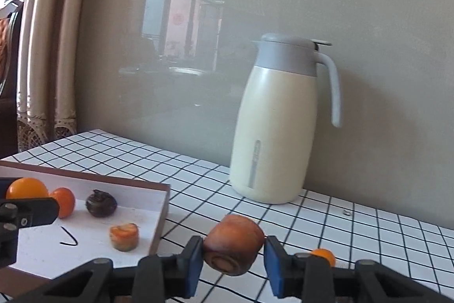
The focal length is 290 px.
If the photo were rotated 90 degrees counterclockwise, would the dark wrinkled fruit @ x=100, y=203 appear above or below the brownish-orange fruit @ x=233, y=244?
below
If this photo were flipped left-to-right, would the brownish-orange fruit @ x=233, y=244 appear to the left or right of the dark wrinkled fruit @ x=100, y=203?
left
